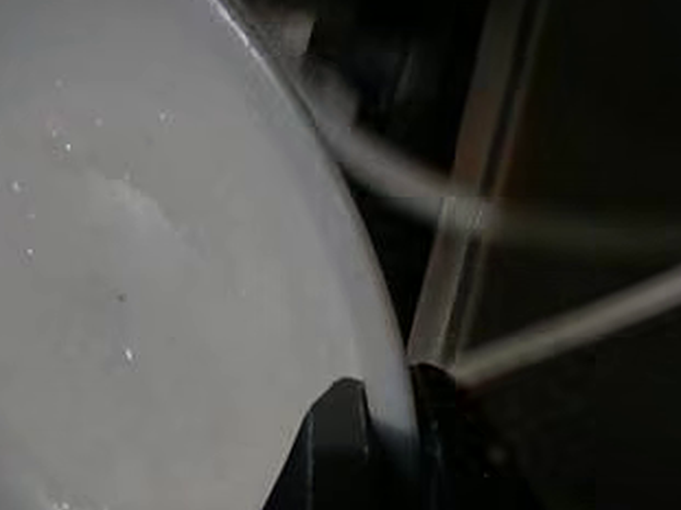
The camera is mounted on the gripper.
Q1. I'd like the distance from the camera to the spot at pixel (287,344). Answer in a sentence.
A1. The depth of the spot at pixel (287,344) is 11.8 cm.

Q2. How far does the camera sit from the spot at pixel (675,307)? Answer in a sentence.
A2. The distance from the camera to the spot at pixel (675,307) is 39.3 cm.

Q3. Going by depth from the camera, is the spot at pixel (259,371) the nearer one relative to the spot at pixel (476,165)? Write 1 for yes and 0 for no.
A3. 1

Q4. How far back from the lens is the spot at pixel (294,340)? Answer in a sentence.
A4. From where the picture was taken, the spot at pixel (294,340) is about 11.7 cm away.

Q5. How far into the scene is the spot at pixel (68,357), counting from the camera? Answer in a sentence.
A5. The z-distance from the camera to the spot at pixel (68,357) is 14.1 cm.

